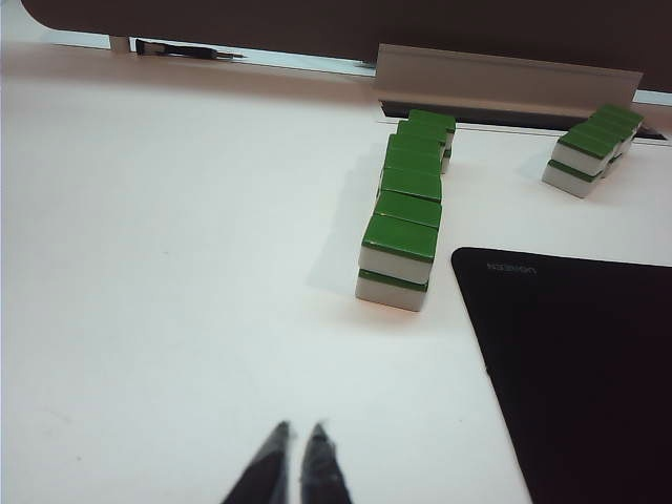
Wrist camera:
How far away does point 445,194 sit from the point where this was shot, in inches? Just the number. 16.7
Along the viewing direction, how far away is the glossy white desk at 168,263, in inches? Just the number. 12.0
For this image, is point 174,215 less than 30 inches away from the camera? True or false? true
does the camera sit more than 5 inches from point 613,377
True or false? true
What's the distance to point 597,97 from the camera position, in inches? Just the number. 25.9
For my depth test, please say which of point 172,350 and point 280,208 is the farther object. point 280,208
